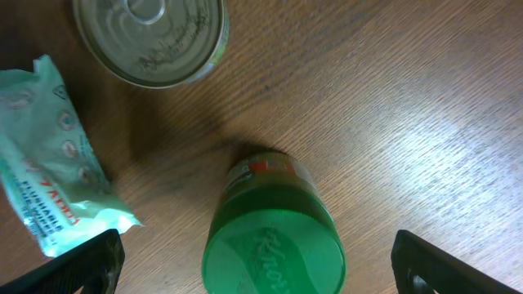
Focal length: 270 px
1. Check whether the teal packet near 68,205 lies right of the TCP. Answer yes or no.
No.
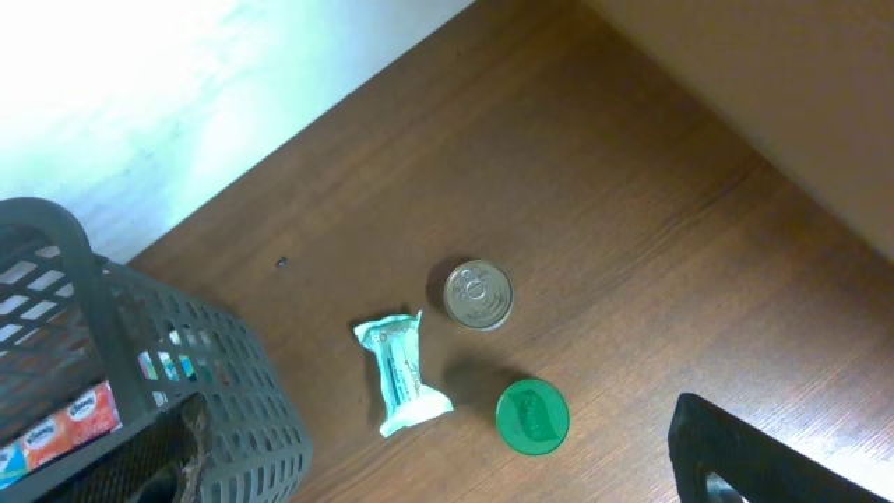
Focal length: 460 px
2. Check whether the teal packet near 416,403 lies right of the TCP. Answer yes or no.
No.
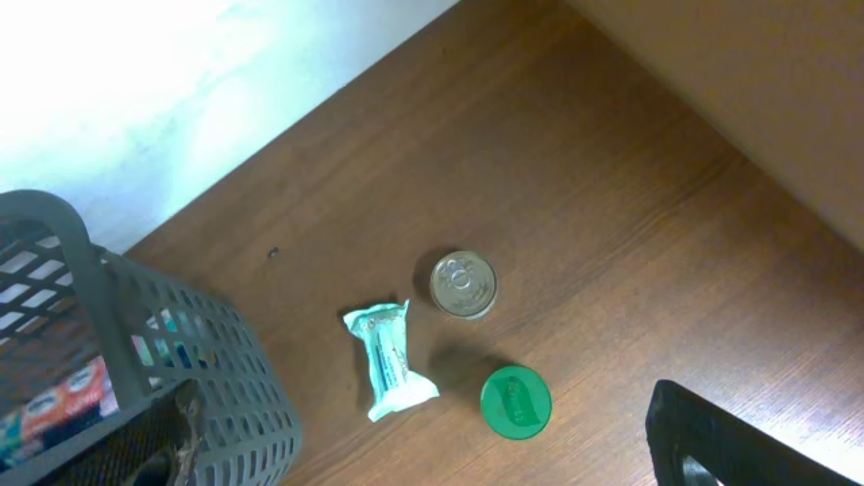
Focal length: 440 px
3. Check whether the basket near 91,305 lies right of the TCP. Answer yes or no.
No.
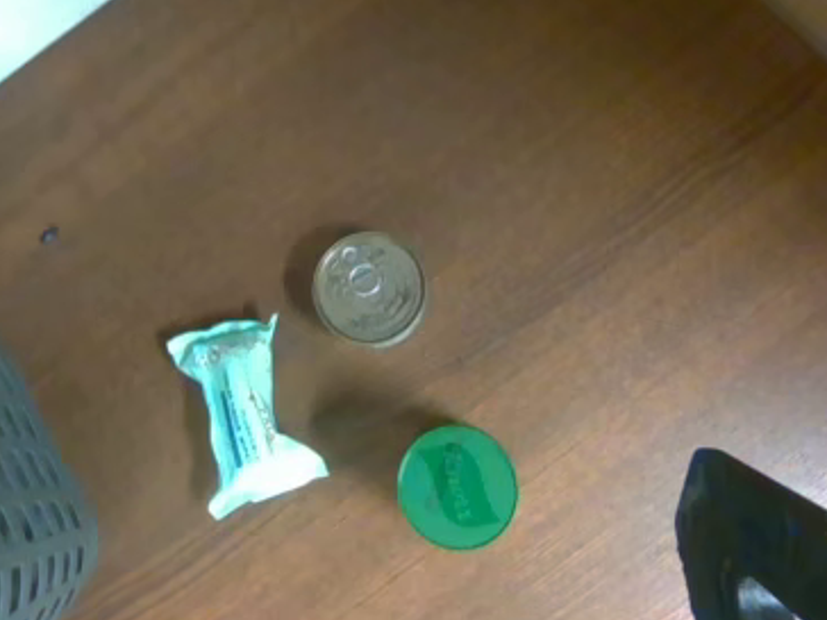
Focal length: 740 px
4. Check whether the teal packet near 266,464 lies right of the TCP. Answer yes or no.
No.
